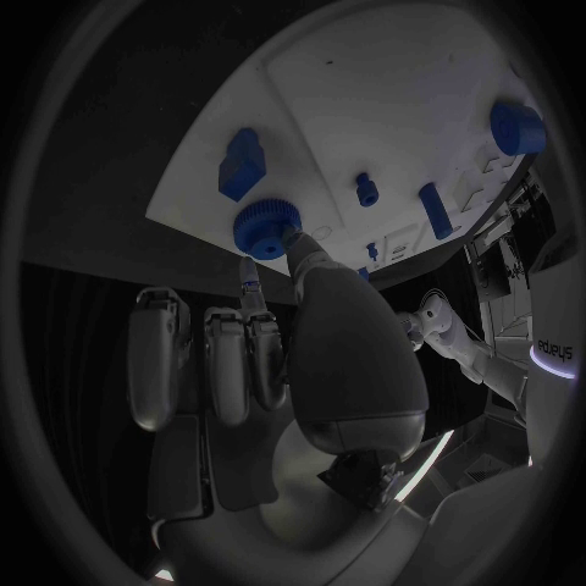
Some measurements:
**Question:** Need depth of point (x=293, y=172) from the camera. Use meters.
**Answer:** 0.098m

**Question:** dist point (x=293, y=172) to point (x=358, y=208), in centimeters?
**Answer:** 6.1cm

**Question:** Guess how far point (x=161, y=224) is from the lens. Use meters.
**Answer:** 0.120m

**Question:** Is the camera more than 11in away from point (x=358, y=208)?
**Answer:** no

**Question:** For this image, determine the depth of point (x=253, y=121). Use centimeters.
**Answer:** 6.4cm

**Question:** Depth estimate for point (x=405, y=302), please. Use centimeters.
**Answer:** 105.1cm

